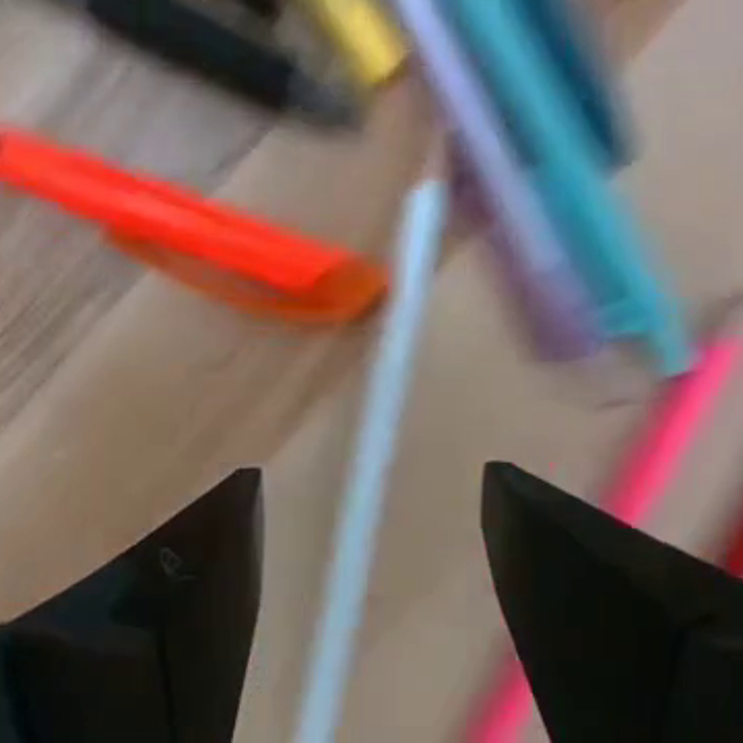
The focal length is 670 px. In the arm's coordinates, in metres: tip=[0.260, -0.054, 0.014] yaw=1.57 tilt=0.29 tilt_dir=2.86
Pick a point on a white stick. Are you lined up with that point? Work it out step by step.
White stick: pixel (380, 393)
Spot straight below the gripper: (348, 463)
Offset right in the picture: about 0.006 m
Offset up in the picture: about 0.015 m
Picture right, in the arm's axes = (cos(yaw), sin(yaw)) = (cos(1.57), sin(1.57)) = (0.001, 1.000)
Picture up, in the arm's axes = (-sin(yaw), cos(yaw)) = (-1.000, 0.001)
Move = offset right * picture right + offset up * picture up = 0.006 * (0.001, 1.000) + 0.015 * (-1.000, 0.001) = (-0.015, 0.006) m
New position = tip + move = (0.260, -0.054) + (-0.015, 0.006) = (0.245, -0.048) m
Distance to move = sqrt((-0.015)^2 + 0.006^2) = 0.016 m
Lined up (within 0.02 m)? 0.016 < 0.02, so yes
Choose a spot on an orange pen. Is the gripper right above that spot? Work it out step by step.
Orange pen: pixel (34, 166)
Spot straight below the gripper: (348, 463)
Offset right in the picture: about -0.059 m
Offset up in the picture: about 0.058 m
Picture right, in the arm's axes = (cos(yaw), sin(yaw)) = (cos(1.57), sin(1.57)) = (0.001, 1.000)
Picture up, in the arm's axes = (-sin(yaw), cos(yaw)) = (-1.000, 0.001)
Move = offset right * picture right + offset up * picture up = -0.059 * (0.001, 1.000) + 0.058 * (-1.000, 0.001) = (-0.058, -0.059) m
New position = tip + move = (0.260, -0.054) + (-0.058, -0.059) = (0.202, -0.113) m
Distance to move = sqrt((-0.058)^2 + (-0.059)^2) = 0.083 m
Lined up (within 0.02 m)? 0.083 >= 0.02, so no
